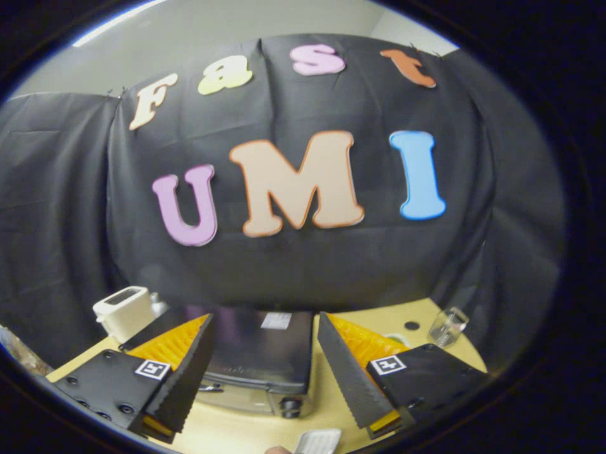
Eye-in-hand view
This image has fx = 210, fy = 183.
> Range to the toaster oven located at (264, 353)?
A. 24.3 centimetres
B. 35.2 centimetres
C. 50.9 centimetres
A
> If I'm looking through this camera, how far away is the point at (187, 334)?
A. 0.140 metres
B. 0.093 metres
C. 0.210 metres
B
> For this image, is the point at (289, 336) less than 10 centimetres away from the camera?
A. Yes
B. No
B
